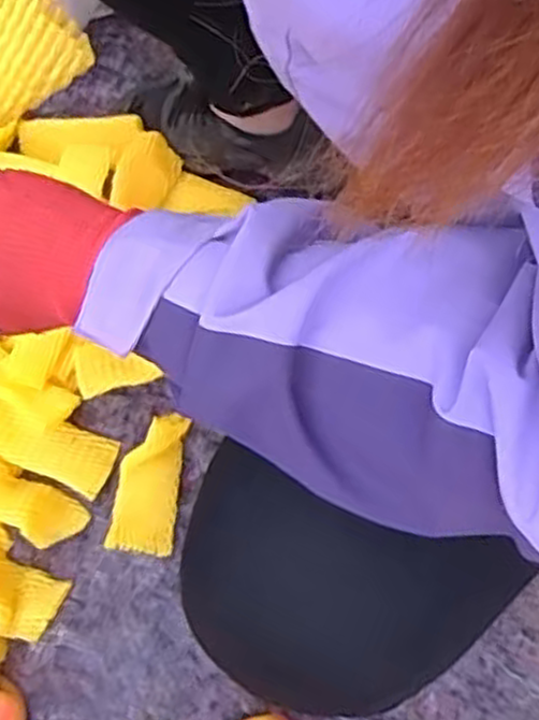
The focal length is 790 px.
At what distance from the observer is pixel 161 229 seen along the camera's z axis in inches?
13.59

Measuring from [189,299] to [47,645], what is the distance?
0.601 metres

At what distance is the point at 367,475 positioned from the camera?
30.6 cm

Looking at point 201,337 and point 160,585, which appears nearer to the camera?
point 201,337

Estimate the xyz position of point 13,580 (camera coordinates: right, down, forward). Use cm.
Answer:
(-24.8, 21.4, 80.8)

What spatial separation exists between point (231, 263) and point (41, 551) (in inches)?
24.62

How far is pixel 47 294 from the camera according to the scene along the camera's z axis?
355mm

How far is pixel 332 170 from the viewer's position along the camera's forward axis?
2.806 ft

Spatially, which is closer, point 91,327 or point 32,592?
point 91,327

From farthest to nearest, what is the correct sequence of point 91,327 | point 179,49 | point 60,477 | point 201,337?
point 60,477 → point 179,49 → point 91,327 → point 201,337

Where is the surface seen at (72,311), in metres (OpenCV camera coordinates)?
(-0.085, -0.022, 0.352)

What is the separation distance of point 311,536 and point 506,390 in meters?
0.138

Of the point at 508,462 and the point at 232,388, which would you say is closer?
the point at 508,462

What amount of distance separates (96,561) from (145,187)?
0.400m

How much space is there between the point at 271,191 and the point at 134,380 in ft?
0.885

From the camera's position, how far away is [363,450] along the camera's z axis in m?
0.302

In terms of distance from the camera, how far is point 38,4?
1.212ft

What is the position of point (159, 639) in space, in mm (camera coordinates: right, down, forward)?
(-104, 268, 785)

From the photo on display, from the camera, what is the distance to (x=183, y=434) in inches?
33.14

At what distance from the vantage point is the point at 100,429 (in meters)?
0.870

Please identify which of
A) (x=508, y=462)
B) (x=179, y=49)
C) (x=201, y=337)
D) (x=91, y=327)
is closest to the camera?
(x=508, y=462)

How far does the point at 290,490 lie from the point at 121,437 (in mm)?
513

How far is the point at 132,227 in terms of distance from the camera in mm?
348
